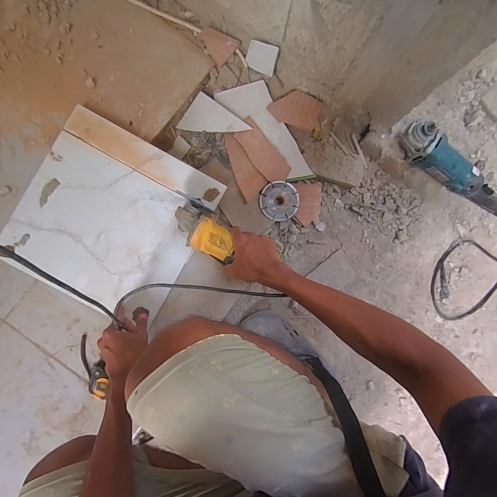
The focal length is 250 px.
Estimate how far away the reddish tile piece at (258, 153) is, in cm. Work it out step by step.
Edge pixels: (243, 131), (285, 180)
Actual size ≈ 16.0 cm
Apparent size = sqrt((285 - 243)^2 + (180 - 131)^2) = 65 px
Depth = focal length * actual size / apparent size = 250 * 16.0 / 65 = 61.5 cm
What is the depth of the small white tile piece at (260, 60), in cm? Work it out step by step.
Edge pixels: (266, 43), (257, 72)
Actual size ≈ 7.4 cm
Apparent size = sqrt((266 - 257)^2 + (72 - 43)^2) = 30 px
Depth = focal length * actual size / apparent size = 250 * 7.4 / 30 = 61.7 cm
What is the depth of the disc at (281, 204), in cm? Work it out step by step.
Edge pixels: (279, 180), (279, 222)
Actual size ≈ 10.4 cm
Apparent size = 222 - 180 = 42 px
Depth = focal length * actual size / apparent size = 250 * 10.4 / 42 = 61.9 cm
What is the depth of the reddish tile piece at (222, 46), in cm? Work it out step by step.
Edge pixels: (202, 29), (231, 55)
Actual size ≈ 9.8 cm
Apparent size = sqrt((231 - 202)^2 + (55 - 29)^2) = 39 px
Depth = focal length * actual size / apparent size = 250 * 9.8 / 39 = 62.8 cm
